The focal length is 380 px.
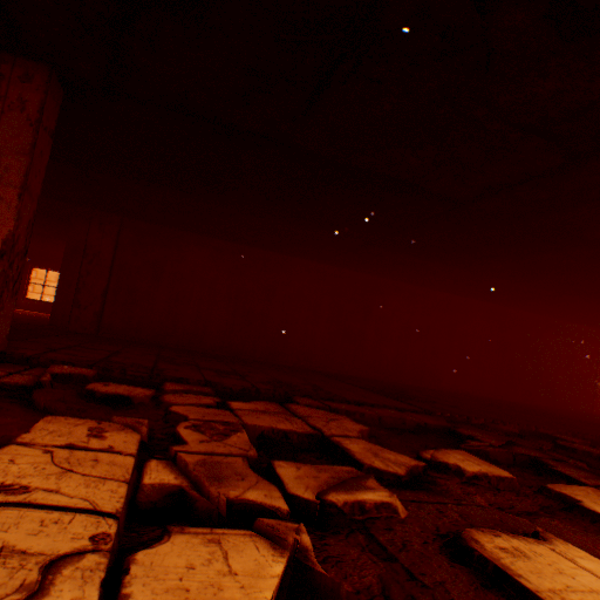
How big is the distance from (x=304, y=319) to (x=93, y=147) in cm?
586

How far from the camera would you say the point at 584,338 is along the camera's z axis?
1238 cm

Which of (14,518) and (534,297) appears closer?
(14,518)

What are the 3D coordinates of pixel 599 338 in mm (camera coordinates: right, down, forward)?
(9449, 1234, 12593)

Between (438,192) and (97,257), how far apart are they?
6813 millimetres

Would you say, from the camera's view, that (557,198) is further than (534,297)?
No

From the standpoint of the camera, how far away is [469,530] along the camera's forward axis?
145 cm

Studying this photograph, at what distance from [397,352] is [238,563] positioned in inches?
376

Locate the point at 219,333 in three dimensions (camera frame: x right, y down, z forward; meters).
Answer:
(-1.90, 0.79, 8.62)

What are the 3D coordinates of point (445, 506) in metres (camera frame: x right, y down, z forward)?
(0.69, 0.99, 1.81)

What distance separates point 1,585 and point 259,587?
1.91ft

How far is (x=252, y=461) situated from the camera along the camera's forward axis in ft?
5.95

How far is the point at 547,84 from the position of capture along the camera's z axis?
2.91 metres

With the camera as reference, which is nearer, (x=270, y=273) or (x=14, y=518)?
(x=14, y=518)

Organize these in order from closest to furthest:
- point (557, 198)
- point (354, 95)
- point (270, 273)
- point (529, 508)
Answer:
1. point (529, 508)
2. point (354, 95)
3. point (557, 198)
4. point (270, 273)

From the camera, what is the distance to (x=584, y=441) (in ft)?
16.9

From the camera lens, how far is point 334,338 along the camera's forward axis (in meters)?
9.57

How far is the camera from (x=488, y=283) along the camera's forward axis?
8868 millimetres

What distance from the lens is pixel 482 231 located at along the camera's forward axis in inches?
228

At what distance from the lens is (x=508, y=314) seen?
1144cm

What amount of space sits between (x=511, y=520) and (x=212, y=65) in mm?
3680

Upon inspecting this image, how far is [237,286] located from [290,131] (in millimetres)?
5274

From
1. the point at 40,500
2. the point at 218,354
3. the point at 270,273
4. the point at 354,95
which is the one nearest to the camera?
the point at 40,500
